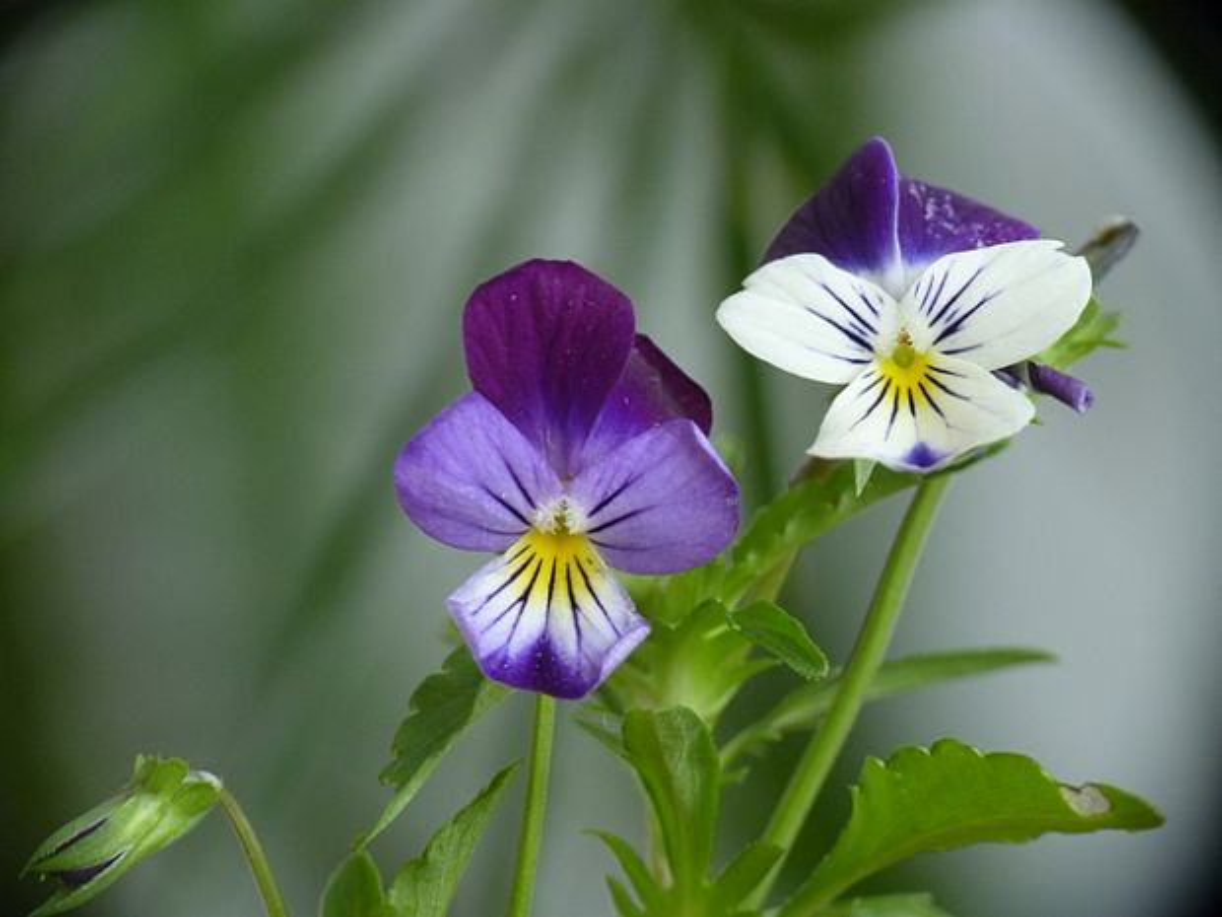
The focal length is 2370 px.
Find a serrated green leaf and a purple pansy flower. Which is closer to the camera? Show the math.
Serrated green leaf: at (880, 687), depth ~ 16.0 cm
Purple pansy flower: at (564, 478), depth ~ 13.2 cm
Comparison: 13.2 < 16.0
Closer to the camera: purple pansy flower
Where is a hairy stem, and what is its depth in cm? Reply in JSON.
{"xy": [854, 677], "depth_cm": 14.8}
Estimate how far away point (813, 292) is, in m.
0.13
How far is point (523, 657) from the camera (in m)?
0.12
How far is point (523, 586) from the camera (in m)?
0.13
